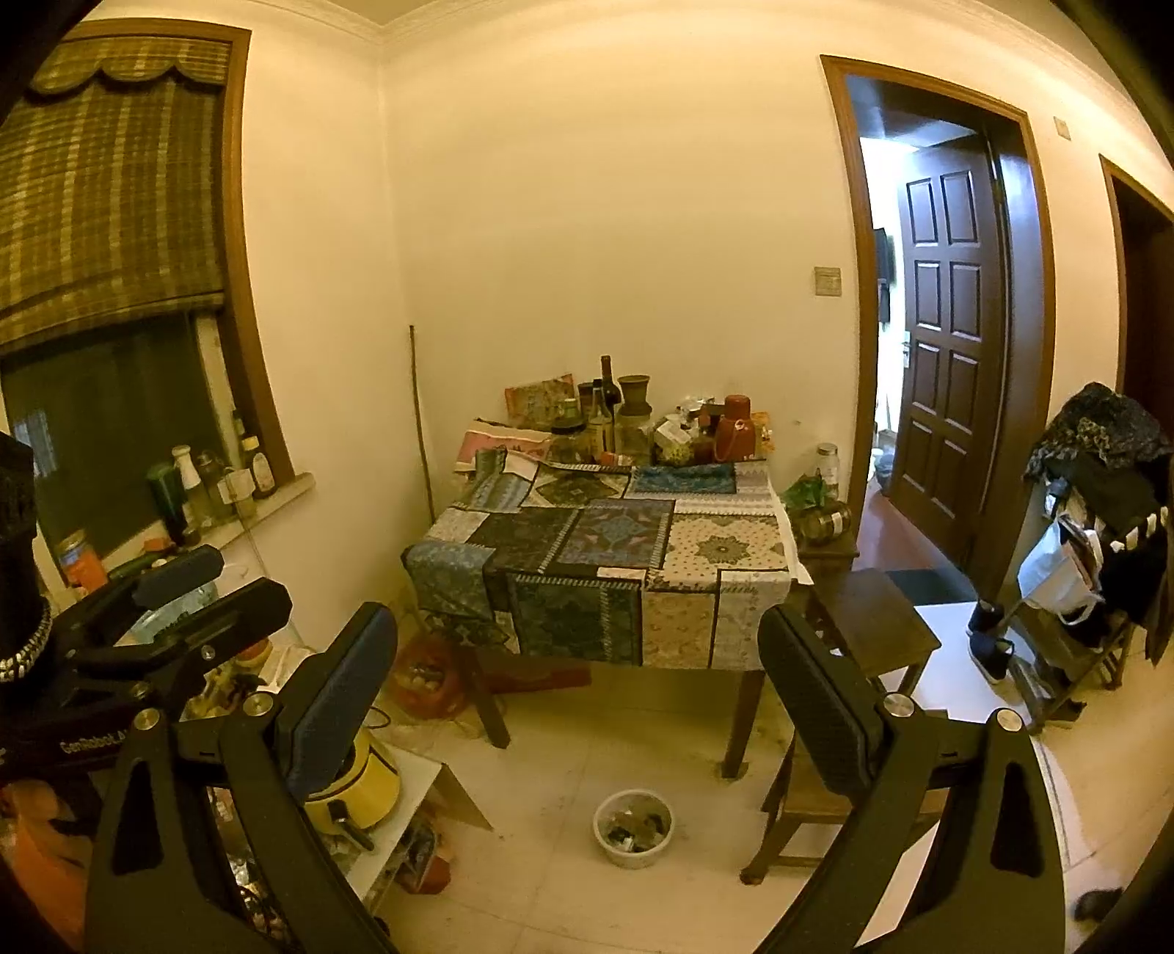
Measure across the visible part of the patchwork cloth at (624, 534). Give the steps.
True span ≈ 19.1 cm
Edge pixels: (571, 529), (666, 538)
Span in pixels = √((666 - 571)² + (538 - 529)²) = 95 px
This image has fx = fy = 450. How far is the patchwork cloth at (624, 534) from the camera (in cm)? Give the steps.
Distance from the camera = focal length × true span / span in pixels = 450 × 19.1 / 95 = 90.5 cm
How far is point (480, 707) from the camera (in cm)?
110.6
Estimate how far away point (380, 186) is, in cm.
120.0
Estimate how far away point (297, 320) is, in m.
1.013
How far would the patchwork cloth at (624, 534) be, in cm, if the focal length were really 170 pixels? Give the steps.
Distance from the camera = focal length × true span / span in pixels = 170 × 19.1 / 95 = 34.2 cm
